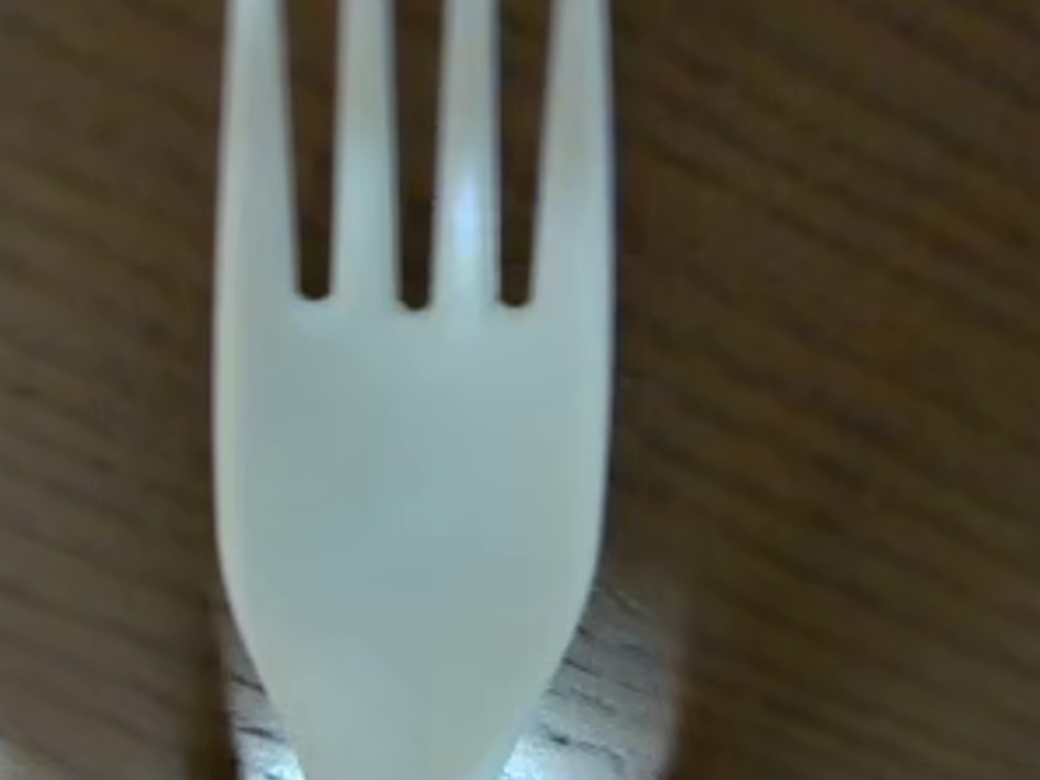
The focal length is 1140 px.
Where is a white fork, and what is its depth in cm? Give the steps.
Position in the image: (407, 417)
Edges: (219, 499), (601, 506)
Span in the image = √((601 − 219)² + (506 − 499)²) = 382 px
Physical span ≈ 2.5 cm
Depth = focal length × physical span / span in the image = 1140 × 2.5 / 382 = 7.5 cm
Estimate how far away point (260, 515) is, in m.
0.075
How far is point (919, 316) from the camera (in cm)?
7.7
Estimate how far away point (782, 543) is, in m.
0.084
